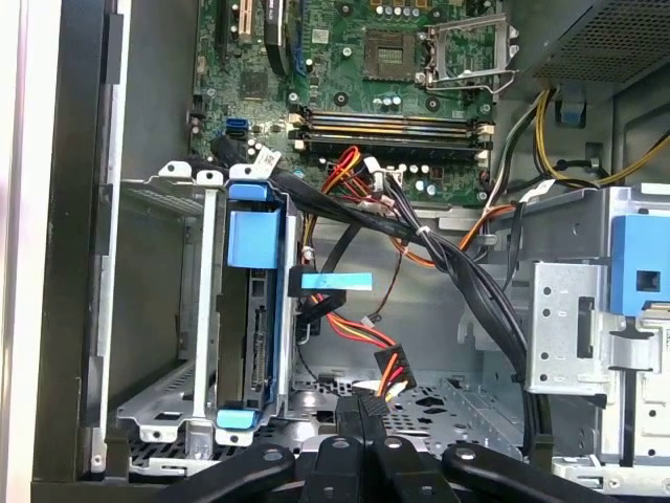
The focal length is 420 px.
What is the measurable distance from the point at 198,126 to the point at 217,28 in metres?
0.08

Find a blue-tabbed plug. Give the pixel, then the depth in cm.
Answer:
(330,282), 18.2 cm

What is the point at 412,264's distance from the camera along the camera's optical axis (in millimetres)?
352

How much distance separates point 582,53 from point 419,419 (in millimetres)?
265

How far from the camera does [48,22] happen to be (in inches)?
13.88

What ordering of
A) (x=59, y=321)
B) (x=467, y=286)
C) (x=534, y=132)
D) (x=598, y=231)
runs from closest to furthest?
(x=59, y=321), (x=598, y=231), (x=467, y=286), (x=534, y=132)

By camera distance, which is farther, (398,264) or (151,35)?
(398,264)

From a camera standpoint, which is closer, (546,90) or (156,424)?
(156,424)

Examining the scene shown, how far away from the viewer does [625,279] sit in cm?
18.2

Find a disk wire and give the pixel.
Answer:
(389,370)

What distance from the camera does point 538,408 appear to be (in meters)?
0.19

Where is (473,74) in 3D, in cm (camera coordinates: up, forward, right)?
(14.0, 31.9, 10.9)

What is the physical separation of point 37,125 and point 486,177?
1.242 ft

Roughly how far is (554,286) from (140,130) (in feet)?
0.78

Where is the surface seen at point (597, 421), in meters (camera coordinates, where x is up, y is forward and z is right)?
(-0.079, 0.196, 0.126)

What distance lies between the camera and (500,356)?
0.31m

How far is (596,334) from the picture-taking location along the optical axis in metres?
0.19

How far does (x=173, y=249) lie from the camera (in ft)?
1.05

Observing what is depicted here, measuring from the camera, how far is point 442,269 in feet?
0.93
